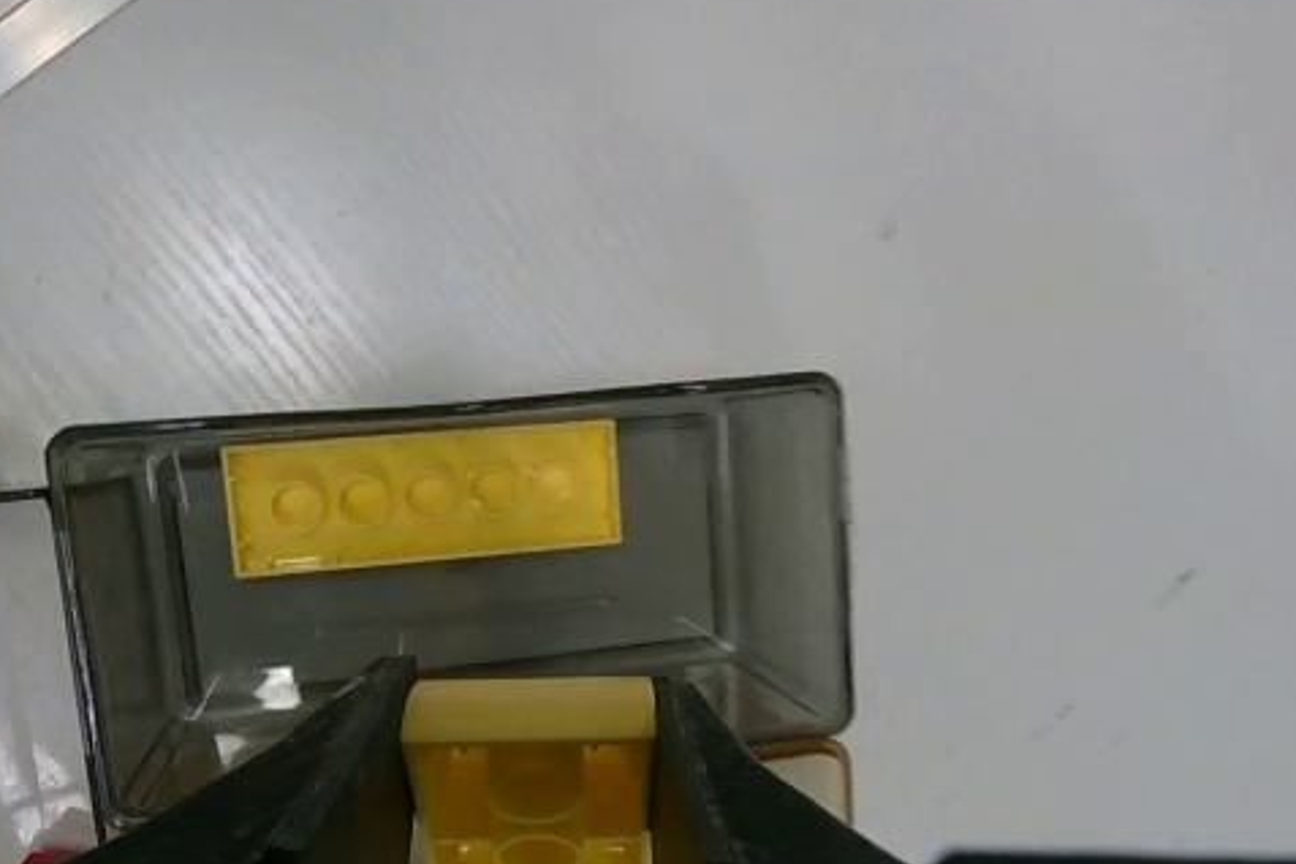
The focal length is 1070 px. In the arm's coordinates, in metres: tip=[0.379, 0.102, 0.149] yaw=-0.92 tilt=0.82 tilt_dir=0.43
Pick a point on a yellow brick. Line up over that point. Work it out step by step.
Yellow brick: pixel (408, 498)
Spot straight below the gripper: (532, 696)
Error right in the image ≈ -0.008 m
Error up in the image ≈ 0.025 m
Image right, in the arm's axes = (cos(yaw), sin(yaw)) = (cos(-0.92), sin(-0.92)) = (0.606, -0.796)
Image up, in the arm's axes = (-sin(yaw), cos(yaw)) = (0.796, 0.606)
Move = error right × image right + error up × image up = -0.008 × (0.606, -0.796) + 0.025 × (0.796, 0.606) = (0.015, 0.022) m
Target = tip + move = (0.379, 0.102) + (0.015, 0.022) = (0.394, 0.124) m
Distance to move = √(0.015² + 0.022²) = 0.027 m
Lined up before moving (within 0.02 m)? 0.027 ≥ 0.02, so no
